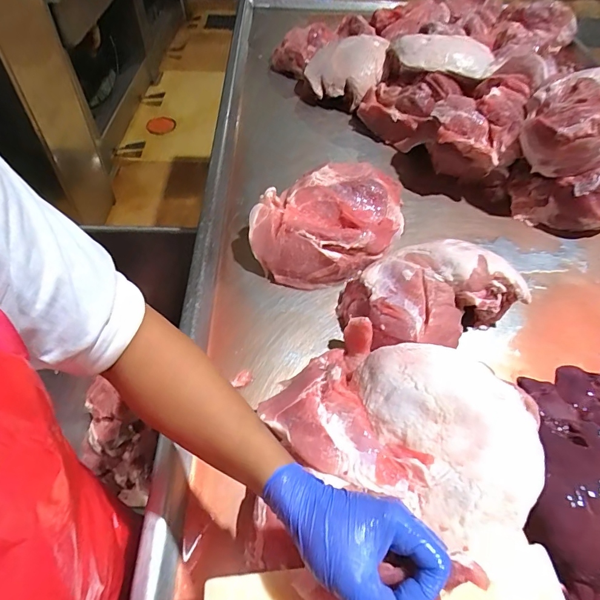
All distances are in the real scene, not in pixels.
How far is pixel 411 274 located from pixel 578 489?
13.39 inches

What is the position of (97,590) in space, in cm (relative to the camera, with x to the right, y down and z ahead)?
(-18.5, 26.5, 35.5)

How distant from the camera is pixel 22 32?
134.1 cm

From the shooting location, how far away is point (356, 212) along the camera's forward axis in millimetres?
696

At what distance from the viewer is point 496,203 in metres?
0.82

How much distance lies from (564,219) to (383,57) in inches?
21.67

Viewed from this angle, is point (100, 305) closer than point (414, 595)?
No

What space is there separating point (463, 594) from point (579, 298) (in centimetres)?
53.1

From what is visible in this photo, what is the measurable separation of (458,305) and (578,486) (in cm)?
27.1

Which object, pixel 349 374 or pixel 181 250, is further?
pixel 181 250

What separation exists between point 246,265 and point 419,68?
61.3 cm

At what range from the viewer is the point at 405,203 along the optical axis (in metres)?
0.81

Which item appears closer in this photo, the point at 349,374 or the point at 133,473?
the point at 349,374

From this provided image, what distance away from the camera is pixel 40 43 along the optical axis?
133.9 cm

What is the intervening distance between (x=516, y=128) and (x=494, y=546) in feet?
2.30

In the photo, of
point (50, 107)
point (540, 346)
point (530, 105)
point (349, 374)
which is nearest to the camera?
point (349, 374)

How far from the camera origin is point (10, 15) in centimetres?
131.4

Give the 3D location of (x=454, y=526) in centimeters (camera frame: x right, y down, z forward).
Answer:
(16.3, 23.8, 41.0)

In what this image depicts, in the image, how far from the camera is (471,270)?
55.8 cm

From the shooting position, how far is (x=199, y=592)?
43.5 cm

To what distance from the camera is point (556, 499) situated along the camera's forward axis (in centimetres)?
46.8

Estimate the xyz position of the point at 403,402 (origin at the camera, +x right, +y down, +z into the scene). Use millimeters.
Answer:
(123, 122, 462)

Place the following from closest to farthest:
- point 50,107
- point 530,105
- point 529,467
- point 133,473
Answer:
point 529,467 → point 530,105 → point 133,473 → point 50,107
